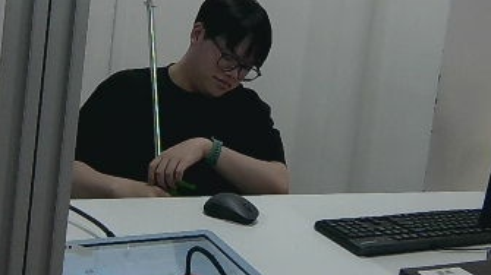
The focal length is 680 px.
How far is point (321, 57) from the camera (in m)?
2.82
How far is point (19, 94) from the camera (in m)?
0.52
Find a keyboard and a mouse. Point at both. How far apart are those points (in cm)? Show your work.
Keyboard: at (373, 236), depth ≈ 121.6 cm
Mouse: at (226, 206), depth ≈ 126.9 cm
Gap across the image ≈ 26.6 cm
Depth gap = 126.9 − 121.6 = 5.3 cm
Straight-line distance = √(gap across the image² + depth gap²) = √(26.6² + 5.3²) = 27.1 cm
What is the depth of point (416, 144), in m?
2.38
